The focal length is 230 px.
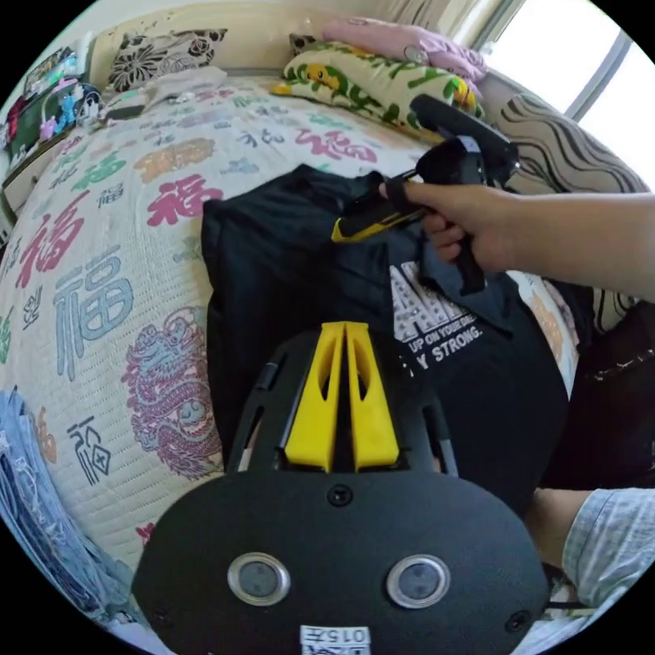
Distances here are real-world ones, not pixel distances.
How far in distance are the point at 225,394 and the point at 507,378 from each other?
384mm

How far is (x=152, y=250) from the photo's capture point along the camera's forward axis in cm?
23.7

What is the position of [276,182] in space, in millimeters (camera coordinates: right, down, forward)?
(-88, -237, 322)

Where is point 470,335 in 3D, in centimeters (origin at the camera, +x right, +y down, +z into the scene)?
(21.1, 1.4, 29.0)

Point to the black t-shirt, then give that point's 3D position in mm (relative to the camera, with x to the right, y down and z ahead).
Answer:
(471, 376), at (193, 68, 262)

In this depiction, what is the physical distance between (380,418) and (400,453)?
1.4cm

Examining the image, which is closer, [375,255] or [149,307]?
[149,307]

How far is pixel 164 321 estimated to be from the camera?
0.207 meters

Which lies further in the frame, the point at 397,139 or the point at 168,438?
the point at 397,139

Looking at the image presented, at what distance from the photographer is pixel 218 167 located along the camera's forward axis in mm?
330

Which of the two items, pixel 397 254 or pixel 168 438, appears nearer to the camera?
pixel 168 438

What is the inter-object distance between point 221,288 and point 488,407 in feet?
1.210

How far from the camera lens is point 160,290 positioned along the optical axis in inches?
8.64

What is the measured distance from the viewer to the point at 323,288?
0.260 meters

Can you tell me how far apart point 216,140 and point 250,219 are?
33.2 centimetres

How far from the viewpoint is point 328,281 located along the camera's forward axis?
26.6 centimetres

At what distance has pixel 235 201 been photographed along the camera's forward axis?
0.944ft

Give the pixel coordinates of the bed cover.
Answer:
(118,246)

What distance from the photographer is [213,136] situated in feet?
1.250
